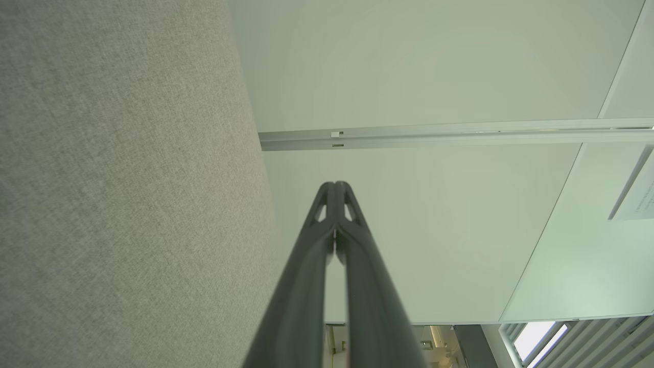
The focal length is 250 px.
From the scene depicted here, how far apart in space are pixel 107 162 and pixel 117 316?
0.307ft

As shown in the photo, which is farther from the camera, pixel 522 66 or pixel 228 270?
pixel 522 66

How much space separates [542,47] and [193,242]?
82.4 cm

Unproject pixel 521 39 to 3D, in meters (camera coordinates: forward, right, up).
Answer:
(0.576, 0.464, 0.333)

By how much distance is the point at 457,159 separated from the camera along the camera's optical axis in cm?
74.0

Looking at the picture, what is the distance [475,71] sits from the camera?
0.616 m

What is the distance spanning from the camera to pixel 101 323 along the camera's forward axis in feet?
0.443

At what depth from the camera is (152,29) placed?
175 millimetres

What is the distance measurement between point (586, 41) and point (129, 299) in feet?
3.135

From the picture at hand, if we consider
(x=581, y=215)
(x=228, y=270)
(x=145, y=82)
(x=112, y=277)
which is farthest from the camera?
(x=581, y=215)

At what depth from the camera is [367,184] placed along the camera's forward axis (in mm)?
805

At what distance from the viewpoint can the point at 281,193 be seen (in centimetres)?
85.6

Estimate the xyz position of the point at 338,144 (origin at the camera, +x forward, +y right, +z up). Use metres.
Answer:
(0.740, 0.031, 0.097)

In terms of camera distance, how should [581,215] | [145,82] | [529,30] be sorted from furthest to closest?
[581,215], [529,30], [145,82]

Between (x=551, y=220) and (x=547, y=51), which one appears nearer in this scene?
(x=547, y=51)

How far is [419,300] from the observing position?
3.629ft

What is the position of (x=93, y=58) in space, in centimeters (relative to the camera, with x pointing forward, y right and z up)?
(13.2, -13.2, 6.7)

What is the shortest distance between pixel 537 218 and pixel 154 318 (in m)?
1.080

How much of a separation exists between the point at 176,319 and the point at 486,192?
2.841 ft

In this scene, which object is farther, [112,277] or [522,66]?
[522,66]

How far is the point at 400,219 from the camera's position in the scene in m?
0.859

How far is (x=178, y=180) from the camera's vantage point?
0.201 meters

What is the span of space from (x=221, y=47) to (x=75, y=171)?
0.215 metres
